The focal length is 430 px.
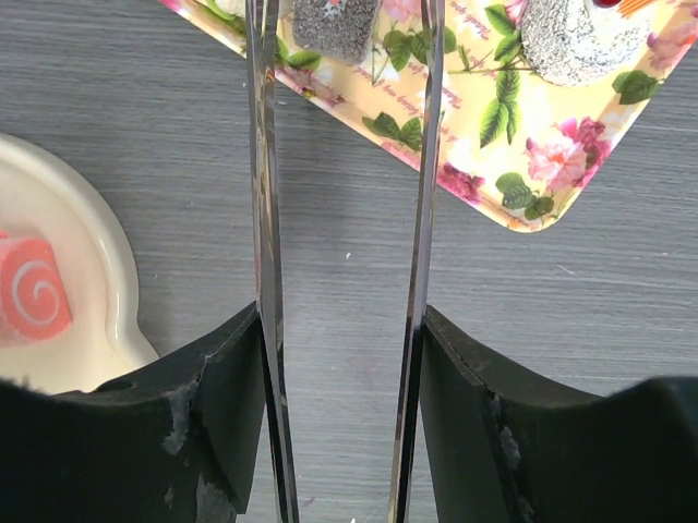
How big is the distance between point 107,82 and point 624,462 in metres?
0.263

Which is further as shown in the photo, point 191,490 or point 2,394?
point 191,490

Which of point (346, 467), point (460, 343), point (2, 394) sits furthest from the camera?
point (346, 467)

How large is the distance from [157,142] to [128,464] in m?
0.211

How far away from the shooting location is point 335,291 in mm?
254

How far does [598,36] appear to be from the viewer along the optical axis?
19.1 cm

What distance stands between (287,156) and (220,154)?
3.6 cm

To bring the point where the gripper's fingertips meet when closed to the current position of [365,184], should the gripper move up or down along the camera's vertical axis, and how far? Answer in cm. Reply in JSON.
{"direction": "up", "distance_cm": 6.1}

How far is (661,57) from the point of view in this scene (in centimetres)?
21.6

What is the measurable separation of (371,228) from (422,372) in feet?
0.419

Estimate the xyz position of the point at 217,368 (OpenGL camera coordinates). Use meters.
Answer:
(-0.027, -0.022, -0.087)

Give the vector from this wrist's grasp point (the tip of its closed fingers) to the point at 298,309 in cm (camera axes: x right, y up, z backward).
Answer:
(-2.9, -1.1, -10.7)

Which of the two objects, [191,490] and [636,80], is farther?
[636,80]

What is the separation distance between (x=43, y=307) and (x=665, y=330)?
36.7 cm

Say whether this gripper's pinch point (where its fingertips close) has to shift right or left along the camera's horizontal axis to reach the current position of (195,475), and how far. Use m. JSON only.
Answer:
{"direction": "left", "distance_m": 0.025}

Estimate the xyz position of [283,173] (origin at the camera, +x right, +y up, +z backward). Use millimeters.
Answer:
(-37, 48, -236)

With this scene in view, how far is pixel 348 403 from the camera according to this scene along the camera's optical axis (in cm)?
27.4

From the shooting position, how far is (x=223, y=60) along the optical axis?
0.723 ft

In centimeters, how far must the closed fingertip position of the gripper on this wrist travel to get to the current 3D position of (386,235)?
10.5

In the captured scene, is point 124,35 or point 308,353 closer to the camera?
point 124,35

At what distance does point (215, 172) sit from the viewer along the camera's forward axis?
235mm

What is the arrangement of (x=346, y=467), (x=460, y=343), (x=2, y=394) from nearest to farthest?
1. (x=2, y=394)
2. (x=460, y=343)
3. (x=346, y=467)

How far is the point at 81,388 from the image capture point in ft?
0.858

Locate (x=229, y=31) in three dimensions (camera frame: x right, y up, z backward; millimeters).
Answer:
(-60, 113, -208)

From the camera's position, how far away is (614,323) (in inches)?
10.40

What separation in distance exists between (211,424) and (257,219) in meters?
0.170

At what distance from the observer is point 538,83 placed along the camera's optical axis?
224 mm
